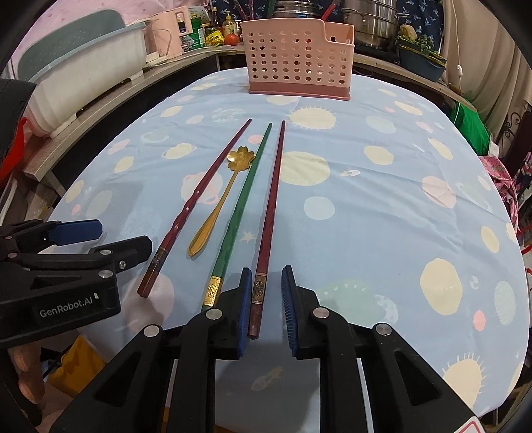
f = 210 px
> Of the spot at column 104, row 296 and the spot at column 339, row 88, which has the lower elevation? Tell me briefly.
The one that's lower is the spot at column 339, row 88.
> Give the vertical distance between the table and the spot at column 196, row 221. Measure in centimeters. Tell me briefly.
Measured up from the table, the spot at column 196, row 221 is at 0.0 centimetres.
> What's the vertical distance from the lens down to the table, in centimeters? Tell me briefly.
The lens's height over the table is 12.5 centimetres.
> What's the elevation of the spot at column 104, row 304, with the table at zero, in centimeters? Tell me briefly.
Measured up from the table, the spot at column 104, row 304 is at 5.6 centimetres.
